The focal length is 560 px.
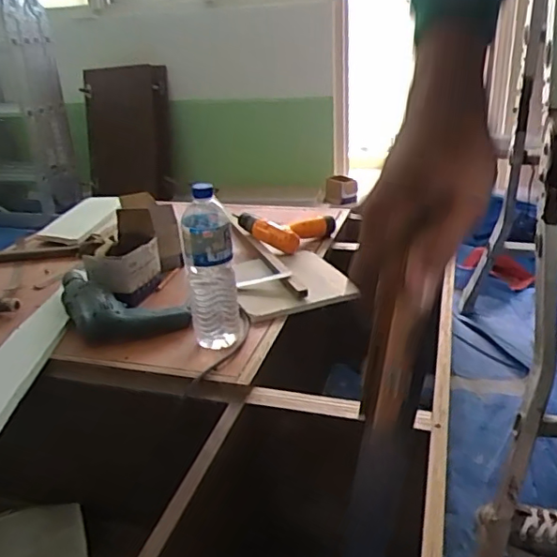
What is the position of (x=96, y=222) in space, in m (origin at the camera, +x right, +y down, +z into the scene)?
(-0.506, -0.155, 1.548)

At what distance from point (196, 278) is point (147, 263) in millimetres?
251

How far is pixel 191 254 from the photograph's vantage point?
838 millimetres

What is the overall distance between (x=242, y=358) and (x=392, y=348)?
0.57 metres

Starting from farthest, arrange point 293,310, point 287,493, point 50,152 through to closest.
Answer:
point 50,152, point 293,310, point 287,493

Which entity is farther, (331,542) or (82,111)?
(82,111)

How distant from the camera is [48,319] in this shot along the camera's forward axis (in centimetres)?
101.0

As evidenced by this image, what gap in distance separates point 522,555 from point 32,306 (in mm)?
962

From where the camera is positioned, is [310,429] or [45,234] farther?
[45,234]

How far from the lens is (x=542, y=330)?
845mm

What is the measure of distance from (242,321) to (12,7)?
77.48 inches

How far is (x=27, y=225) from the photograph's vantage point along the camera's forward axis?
2.42 m

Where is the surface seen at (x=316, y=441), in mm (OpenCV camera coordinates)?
(56, 240, 823)

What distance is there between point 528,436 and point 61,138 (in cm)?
217.1

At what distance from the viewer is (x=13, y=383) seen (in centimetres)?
90.8

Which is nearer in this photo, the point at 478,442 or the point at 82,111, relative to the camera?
the point at 478,442

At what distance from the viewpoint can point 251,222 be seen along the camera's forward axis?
1.30 m

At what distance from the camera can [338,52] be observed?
2.49 meters

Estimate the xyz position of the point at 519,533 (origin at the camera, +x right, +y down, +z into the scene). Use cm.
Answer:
(39.6, 41.9, 91.9)

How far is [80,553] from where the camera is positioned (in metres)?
0.90

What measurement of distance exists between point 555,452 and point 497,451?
0.12m

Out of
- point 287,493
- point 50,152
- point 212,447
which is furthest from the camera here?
point 50,152

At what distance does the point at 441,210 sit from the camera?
328 mm
